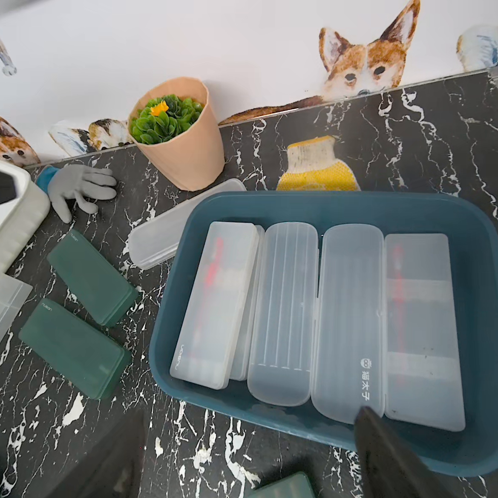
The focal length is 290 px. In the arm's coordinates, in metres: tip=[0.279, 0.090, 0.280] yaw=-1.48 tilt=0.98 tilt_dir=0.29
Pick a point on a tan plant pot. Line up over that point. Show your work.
Tan plant pot: pixel (189, 158)
Going straight down, the gripper lands at: (312, 422)
Error right in the picture ≈ -0.154 m
Error up in the picture ≈ 0.332 m
Picture right, in the arm's axes = (cos(yaw), sin(yaw)) = (cos(-1.48), sin(-1.48)) = (0.091, -0.996)
Picture up, in the arm's axes = (-sin(yaw), cos(yaw)) = (0.996, 0.091)
Move = error right · picture right + error up · picture up = -0.154 · (0.091, -0.996) + 0.332 · (0.996, 0.091) = (0.317, 0.184) m
Target = tip + move = (0.279, 0.090) + (0.317, 0.184) = (0.596, 0.274) m
Length of the move = √(0.317² + 0.184²) = 0.367 m
Already lined up (within 0.02 m)? 0.367 ≥ 0.02, so no
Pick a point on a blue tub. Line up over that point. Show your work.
Blue tub: pixel (464, 453)
Going straight down, the gripper lands at: (312, 422)
Error right in the picture ≈ 0.126 m
Error up in the picture ≈ -0.020 m
Picture right, in the arm's axes = (cos(yaw), sin(yaw)) = (cos(-1.48), sin(-1.48)) = (0.091, -0.996)
Picture up, in the arm's axes = (-sin(yaw), cos(yaw)) = (0.996, 0.091)
Move = error right · picture right + error up · picture up = 0.126 · (0.091, -0.996) + (-0.020) · (0.996, 0.091) = (-0.008, -0.127) m
Target = tip + move = (0.279, 0.090) + (-0.008, -0.127) = (0.271, -0.037) m
Length of the move = √((-0.008)² + (-0.127)²) = 0.127 m
Already lined up (within 0.02 m)? 0.127 ≥ 0.02, so no
